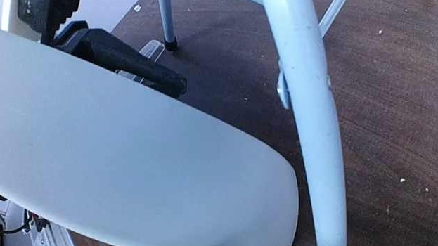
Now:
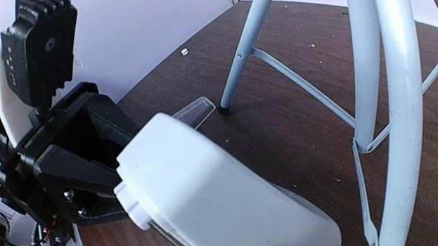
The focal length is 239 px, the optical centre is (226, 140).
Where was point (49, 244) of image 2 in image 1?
[35, 224]
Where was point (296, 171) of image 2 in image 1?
[246, 84]
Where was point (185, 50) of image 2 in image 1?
[138, 7]
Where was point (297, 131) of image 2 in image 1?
[245, 46]
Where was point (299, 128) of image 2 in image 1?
[246, 43]
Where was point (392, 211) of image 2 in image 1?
[275, 9]
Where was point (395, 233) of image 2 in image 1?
[295, 44]
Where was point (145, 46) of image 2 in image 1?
[99, 13]
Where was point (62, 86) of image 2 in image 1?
moved
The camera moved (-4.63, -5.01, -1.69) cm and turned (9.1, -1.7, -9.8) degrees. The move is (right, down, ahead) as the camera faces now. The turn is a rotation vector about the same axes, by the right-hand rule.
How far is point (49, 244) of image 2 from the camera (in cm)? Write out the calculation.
Match in image 1: (35, 224)
Lens distortion: too large to triangulate
Depth by eye: about 35.2 cm
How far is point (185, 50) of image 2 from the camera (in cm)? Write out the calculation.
Match in image 1: (138, 7)
Lens distortion: too large to triangulate
Depth by eye: about 56.1 cm
